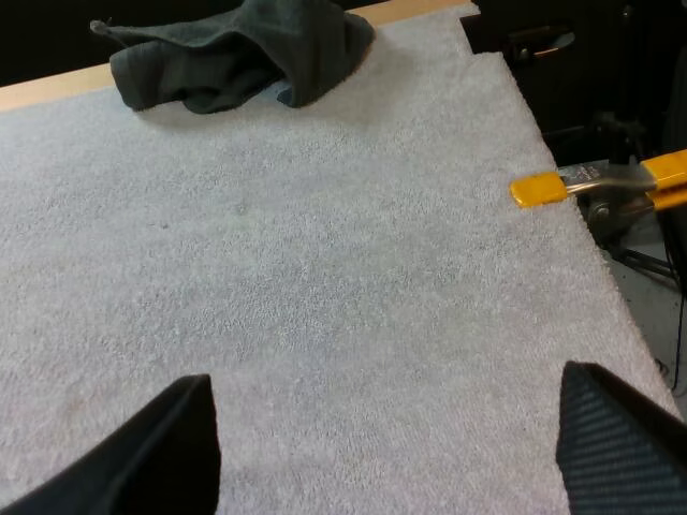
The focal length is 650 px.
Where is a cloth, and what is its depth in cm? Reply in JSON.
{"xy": [210, 63], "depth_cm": 57.8}
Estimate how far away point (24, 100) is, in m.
0.703
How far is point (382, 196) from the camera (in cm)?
49.8
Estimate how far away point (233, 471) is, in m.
0.361
